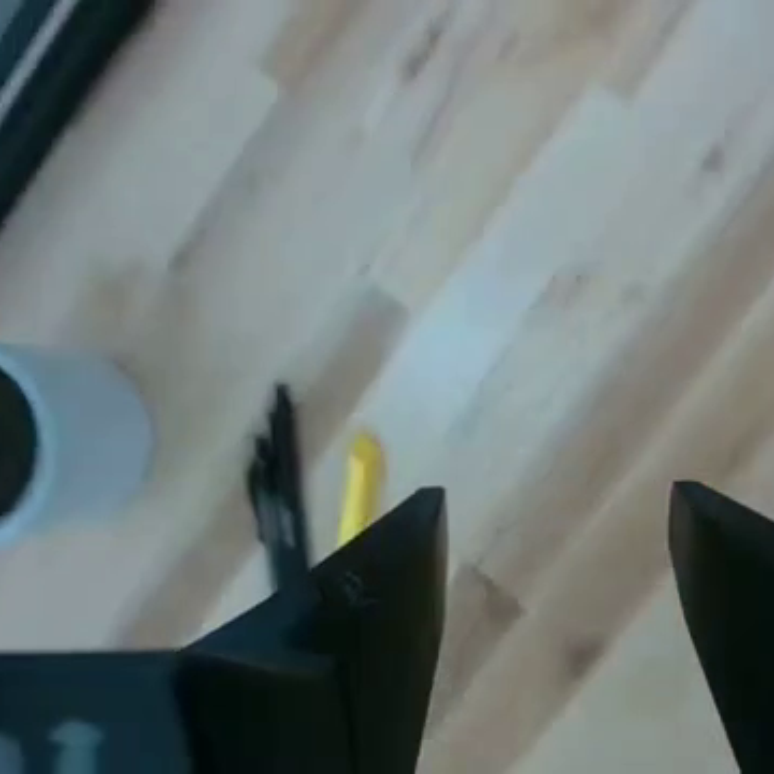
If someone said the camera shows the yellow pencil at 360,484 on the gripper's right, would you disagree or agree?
Disagree.
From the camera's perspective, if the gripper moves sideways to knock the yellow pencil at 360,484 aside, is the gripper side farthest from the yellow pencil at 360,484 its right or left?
Right.
